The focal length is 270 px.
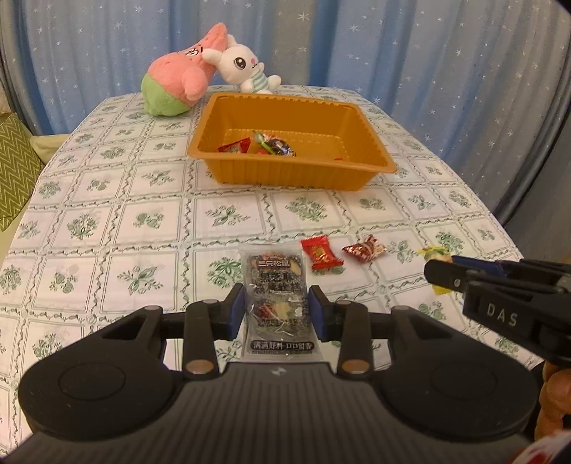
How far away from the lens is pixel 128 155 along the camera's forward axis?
388mm

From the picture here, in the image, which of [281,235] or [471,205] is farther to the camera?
[471,205]

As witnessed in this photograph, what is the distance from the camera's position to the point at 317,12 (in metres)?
0.576

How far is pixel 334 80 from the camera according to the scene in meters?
0.791

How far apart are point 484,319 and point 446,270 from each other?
55 mm

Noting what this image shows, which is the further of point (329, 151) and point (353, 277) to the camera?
point (329, 151)

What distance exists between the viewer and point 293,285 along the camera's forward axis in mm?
149

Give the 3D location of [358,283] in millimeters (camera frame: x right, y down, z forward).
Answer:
(85, 61, 271)

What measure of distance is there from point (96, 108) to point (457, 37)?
3.778 ft

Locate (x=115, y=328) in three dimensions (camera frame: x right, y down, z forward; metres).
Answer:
(-0.055, 0.034, 0.073)

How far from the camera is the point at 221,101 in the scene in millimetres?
428

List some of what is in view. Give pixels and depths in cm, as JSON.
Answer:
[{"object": "orange tray", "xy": [285, 178], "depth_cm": 35.1}, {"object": "dark red candy", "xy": [364, 248], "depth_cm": 28.4}, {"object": "white rabbit", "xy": [246, 67], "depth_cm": 49.6}]

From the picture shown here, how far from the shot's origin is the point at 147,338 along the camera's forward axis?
7.0 centimetres

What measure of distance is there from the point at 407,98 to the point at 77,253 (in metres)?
1.025

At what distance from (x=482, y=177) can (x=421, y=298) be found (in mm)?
1154

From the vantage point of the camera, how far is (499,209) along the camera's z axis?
0.992 m

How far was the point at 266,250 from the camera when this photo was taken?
0.535 ft
